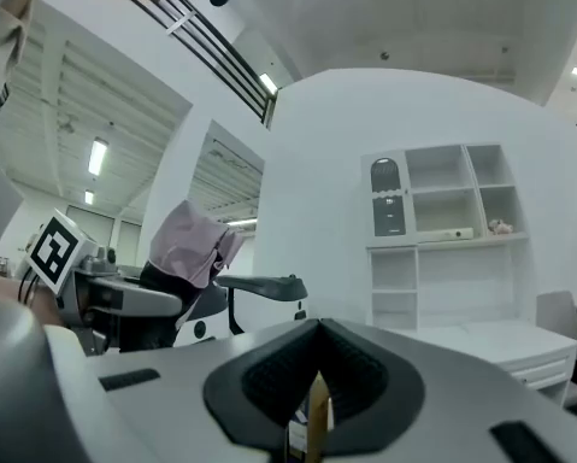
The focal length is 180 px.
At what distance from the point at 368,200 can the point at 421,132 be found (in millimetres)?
756

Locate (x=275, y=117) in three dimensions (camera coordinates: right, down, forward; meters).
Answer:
(-0.205, -1.477, 2.164)

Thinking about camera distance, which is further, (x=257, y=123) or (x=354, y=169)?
(x=257, y=123)

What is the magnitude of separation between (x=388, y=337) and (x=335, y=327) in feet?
0.099

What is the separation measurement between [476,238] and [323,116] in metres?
1.709

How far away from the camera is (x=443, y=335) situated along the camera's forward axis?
2.409 feet

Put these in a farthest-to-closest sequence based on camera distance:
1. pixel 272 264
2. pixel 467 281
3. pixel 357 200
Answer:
1. pixel 272 264
2. pixel 357 200
3. pixel 467 281

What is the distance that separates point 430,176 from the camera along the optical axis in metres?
0.959

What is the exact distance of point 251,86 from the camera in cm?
210.6

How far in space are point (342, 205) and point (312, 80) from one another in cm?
187.6

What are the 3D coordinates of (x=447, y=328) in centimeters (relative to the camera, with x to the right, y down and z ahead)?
(93.9, 59.7, 76.6)

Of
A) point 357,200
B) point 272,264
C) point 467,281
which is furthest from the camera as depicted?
point 272,264

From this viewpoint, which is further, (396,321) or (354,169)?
(354,169)

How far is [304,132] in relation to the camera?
5.805 feet

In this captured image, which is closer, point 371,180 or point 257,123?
point 371,180

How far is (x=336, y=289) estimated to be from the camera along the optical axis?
4.096ft

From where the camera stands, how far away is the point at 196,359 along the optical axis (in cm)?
6.4

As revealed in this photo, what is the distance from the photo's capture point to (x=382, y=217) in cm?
96.7

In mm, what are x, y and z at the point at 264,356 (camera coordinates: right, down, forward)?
(-12, 53, 69)

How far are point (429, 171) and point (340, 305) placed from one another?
1.125 m

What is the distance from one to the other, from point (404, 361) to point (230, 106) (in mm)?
2199

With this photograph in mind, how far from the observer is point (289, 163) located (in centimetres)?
178.9

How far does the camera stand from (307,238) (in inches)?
58.59
